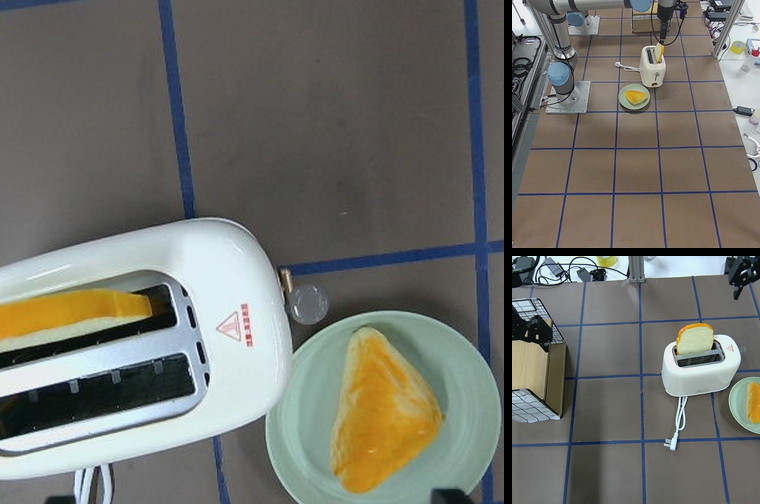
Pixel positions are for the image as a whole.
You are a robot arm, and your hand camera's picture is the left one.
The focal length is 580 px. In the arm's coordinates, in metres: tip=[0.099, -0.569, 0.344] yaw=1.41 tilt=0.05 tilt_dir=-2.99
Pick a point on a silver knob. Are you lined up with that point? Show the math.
Silver knob: pixel (307, 303)
Spot straight below the gripper: (233, 373)
Gap right in the image ~ 0.068 m
Gap up in the image ~ 0.026 m
Image right, in the arm's axes = (cos(yaw), sin(yaw)) = (cos(1.41), sin(1.41)) = (0.160, 0.987)
Image up, in the arm's axes = (-sin(yaw), cos(yaw)) = (-0.987, 0.160)
Move = gap right * image right + gap up * image up = 0.068 * (0.160, 0.987) + 0.026 * (-0.987, 0.160) = (-0.015, 0.071) m
Goal = tip + move = (0.099, -0.569) + (-0.015, 0.071) = (0.084, -0.498) m
Length of the move = sqrt((-0.015)**2 + 0.071**2) = 0.073 m
Lined up (within 0.02 m)? 0.073 >= 0.02, so no
